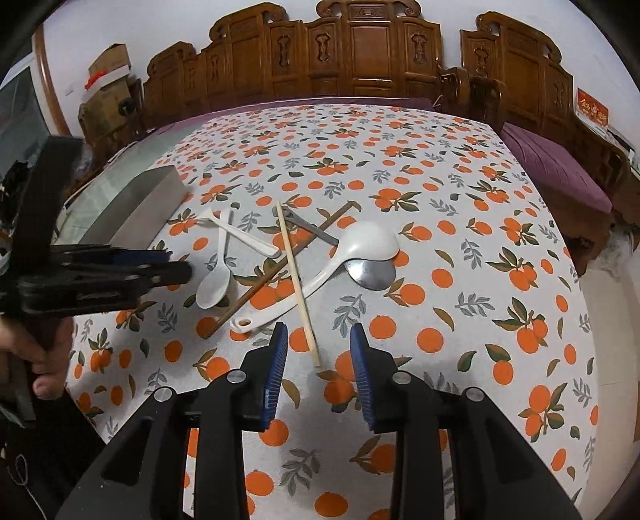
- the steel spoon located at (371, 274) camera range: 0.206 m
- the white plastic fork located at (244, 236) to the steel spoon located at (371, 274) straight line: 0.139 m
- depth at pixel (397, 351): 0.169 m
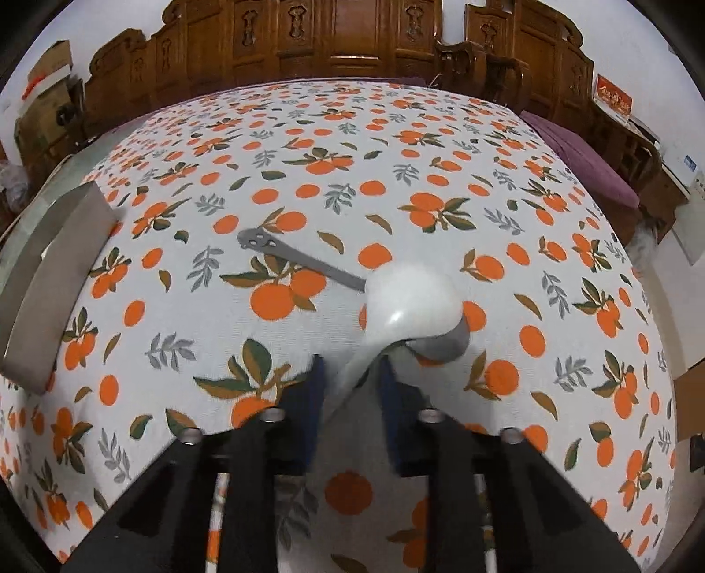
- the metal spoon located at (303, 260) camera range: 0.165 m
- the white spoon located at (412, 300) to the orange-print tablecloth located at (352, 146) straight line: 0.203 m
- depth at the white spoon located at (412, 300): 0.124 m
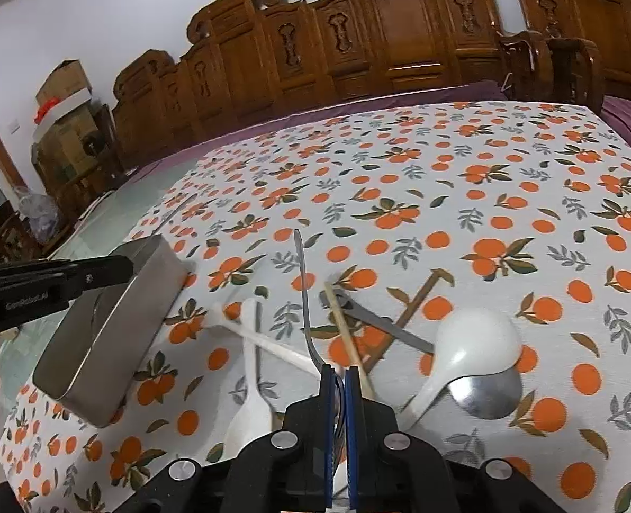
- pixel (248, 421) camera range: 0.190 m
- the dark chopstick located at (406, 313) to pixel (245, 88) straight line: 1.417 m
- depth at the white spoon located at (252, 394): 0.205 m
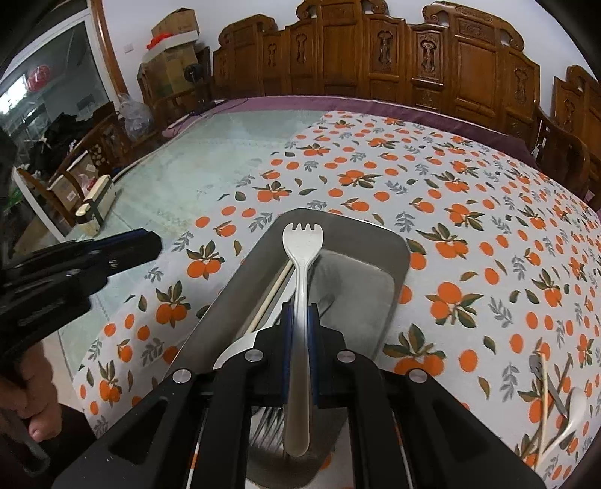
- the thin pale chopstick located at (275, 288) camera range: 0.221 m
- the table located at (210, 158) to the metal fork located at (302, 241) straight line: 0.421 m
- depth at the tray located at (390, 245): 0.187 m
